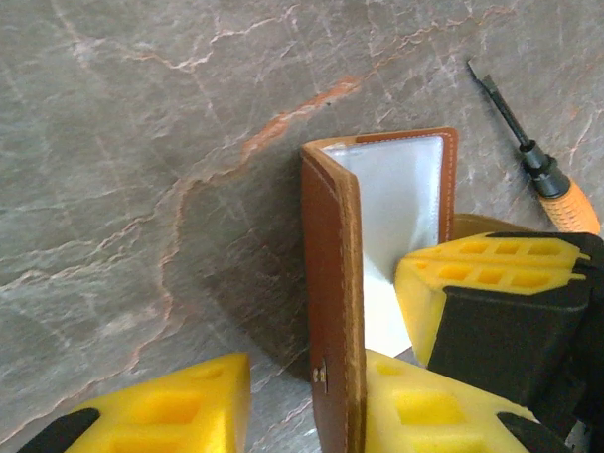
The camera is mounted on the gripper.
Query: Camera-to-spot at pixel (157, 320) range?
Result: Roughly 11.6 cm
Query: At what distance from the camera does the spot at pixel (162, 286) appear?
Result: Roughly 11.5 cm
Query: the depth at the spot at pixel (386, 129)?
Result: Roughly 15.7 cm
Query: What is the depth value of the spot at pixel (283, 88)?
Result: Roughly 12.6 cm
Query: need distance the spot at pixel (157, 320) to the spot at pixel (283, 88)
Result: Roughly 8.3 cm
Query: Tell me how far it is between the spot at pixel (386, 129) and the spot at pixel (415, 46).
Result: Roughly 3.6 cm
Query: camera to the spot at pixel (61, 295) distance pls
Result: Roughly 10.0 cm
